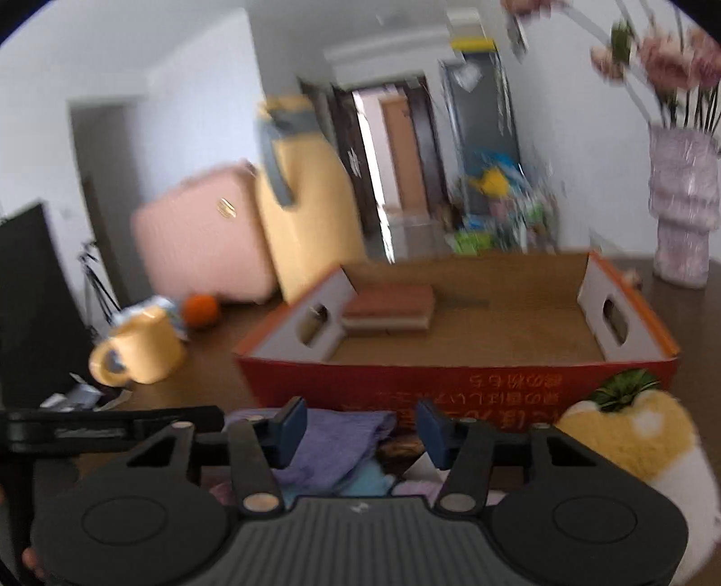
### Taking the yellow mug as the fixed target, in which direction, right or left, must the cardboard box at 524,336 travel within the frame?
Left.

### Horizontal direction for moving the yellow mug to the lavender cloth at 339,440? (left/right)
Right.

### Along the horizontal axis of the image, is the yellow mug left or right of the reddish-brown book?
Left.

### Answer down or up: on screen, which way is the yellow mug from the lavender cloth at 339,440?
Up.

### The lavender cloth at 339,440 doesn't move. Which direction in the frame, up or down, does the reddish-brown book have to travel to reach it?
Down.

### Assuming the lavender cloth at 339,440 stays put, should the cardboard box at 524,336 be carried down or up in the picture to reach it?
Down.

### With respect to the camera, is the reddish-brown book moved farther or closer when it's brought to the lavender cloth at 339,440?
Closer.

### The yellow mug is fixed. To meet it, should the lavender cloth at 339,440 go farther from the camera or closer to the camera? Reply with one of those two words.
Farther.

